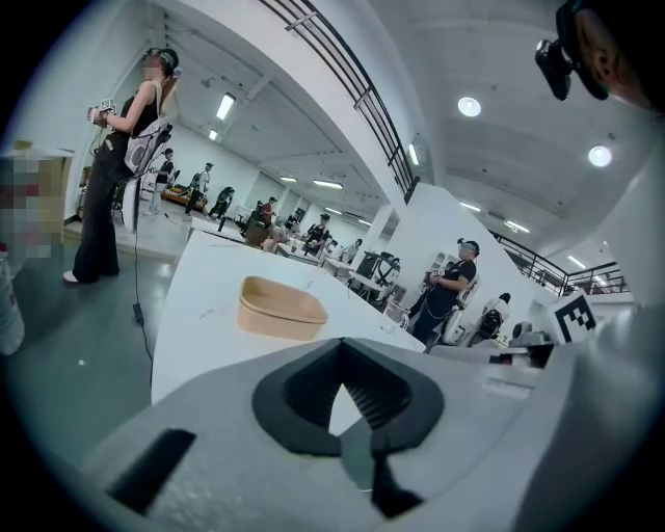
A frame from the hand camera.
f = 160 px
From this vantage point, how far off is the surface at (392, 178)?
[A] 4.1 ft
[B] 10.6 ft
[C] 6.6 ft
[D] 17.0 ft
[B]
i need the depth for the surface at (292, 253)
[A] 7.6 ft
[B] 1.9 ft
[C] 15.2 ft
[D] 3.8 ft
[A]
Checking: how far is the surface at (375, 319) from my camera right now?
[A] 12.5 ft
[B] 6.7 ft
[C] 1.9 ft
[D] 3.5 ft
[C]
Quick one: the surface at (357, 121) nearer the lens than the surface at (309, 196)?
[A] Yes
[B] No
[A]
The surface at (248, 236) — depth?
[A] 12.5 ft
[B] 19.8 ft
[A]
